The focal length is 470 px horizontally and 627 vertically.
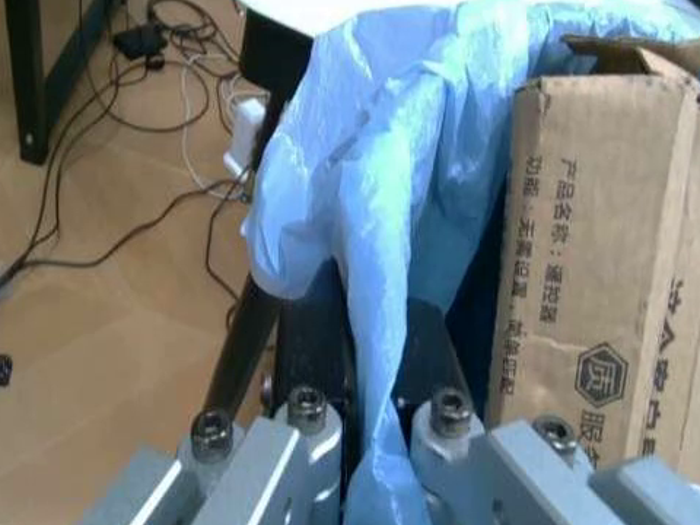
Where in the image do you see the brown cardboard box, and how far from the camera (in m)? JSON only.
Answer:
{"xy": [638, 244], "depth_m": 0.136}

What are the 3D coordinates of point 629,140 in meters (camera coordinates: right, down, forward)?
(0.075, -0.025, 0.134)

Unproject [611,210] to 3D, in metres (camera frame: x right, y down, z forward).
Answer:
(0.071, -0.010, 0.136)

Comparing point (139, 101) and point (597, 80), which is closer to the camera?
point (597, 80)

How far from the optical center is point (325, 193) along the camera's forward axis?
0.136 meters

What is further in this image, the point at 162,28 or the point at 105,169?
the point at 162,28

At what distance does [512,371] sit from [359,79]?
8.0cm

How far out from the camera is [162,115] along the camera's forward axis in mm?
1355

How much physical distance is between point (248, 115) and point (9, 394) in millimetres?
733

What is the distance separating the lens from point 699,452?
149 millimetres

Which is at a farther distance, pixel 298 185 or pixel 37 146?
pixel 37 146

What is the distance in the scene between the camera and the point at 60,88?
1185 mm

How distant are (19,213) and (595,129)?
47.07 inches

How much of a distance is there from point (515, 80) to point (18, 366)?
98.7 cm

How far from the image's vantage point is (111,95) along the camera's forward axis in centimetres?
131.6

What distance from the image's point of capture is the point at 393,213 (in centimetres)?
11.2

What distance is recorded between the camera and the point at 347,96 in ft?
0.489

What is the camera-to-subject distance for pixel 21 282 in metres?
0.923
